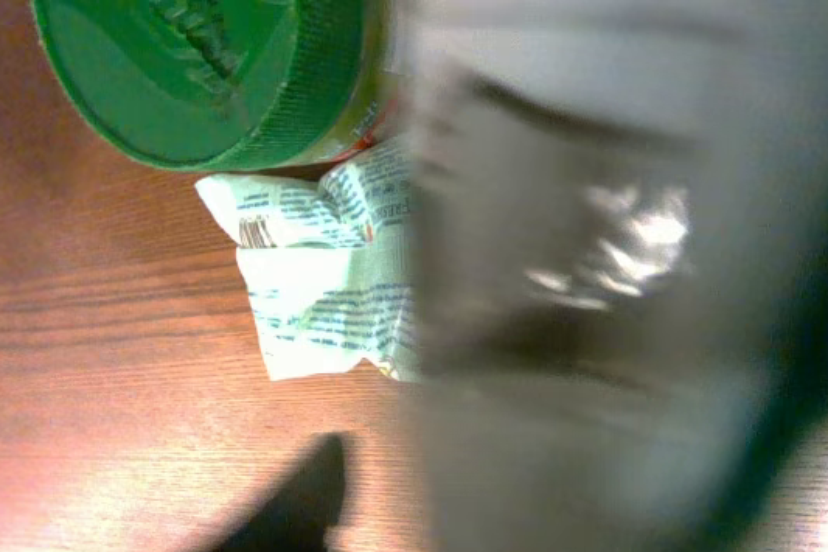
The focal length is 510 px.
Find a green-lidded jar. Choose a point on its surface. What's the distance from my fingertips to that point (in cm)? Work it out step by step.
Where the fingertips would meet: at (441, 463), depth ≈ 9.5 cm
Green-lidded jar: at (218, 84), depth ≈ 9.9 cm
Forward = object depth - fingertip depth = 9.9 - 9.5 = 0.4 cm
Right of the fingertips ≈ -4.4 cm
Down from the fingertips ≈ -7.3 cm
Straight-line distance = sqrt(forward^2 + right^2 + down^2) = sqrt(0.4^2 + (-4.4)^2 + (-7.3)^2) = 8.5 cm
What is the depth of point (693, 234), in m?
0.140
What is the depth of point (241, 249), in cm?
17.7
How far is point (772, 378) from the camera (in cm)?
15.0
